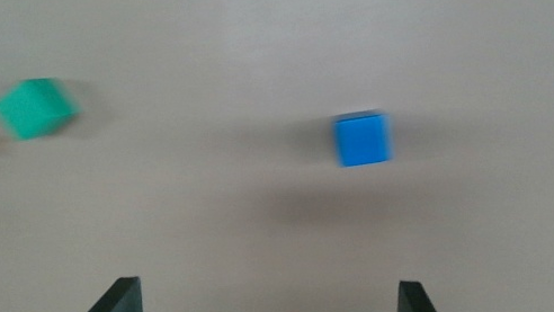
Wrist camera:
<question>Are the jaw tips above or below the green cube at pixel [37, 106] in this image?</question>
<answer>The jaw tips appear below the green cube at pixel [37, 106] in the image.</answer>
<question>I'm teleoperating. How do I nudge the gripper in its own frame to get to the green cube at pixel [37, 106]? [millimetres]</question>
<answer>Move the gripper 265 mm to the left, 52 mm up and 302 mm forward.</answer>
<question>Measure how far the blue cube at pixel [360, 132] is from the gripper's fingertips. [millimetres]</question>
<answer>300 mm, roughly.</answer>
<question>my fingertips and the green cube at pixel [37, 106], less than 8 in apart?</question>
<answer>no</answer>
